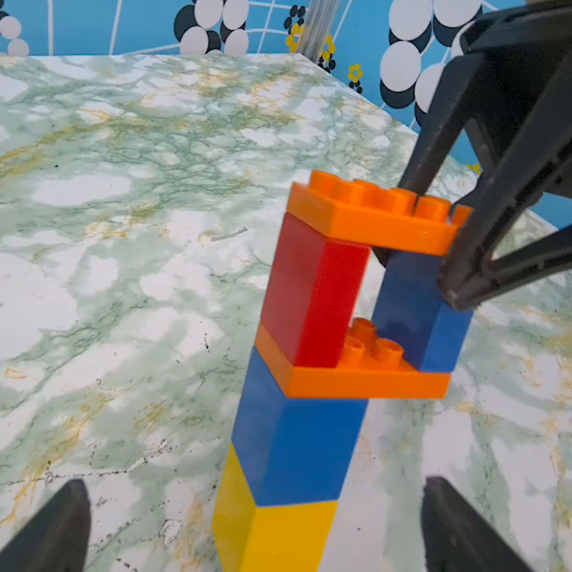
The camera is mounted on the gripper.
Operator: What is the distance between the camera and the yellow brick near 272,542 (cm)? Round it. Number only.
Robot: 16
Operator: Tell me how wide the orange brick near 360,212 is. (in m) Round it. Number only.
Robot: 0.02
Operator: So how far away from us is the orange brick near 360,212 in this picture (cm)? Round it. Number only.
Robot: 13
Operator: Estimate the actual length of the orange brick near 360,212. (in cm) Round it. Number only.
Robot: 5
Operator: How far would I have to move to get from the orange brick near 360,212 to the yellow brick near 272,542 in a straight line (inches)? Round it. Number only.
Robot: 4
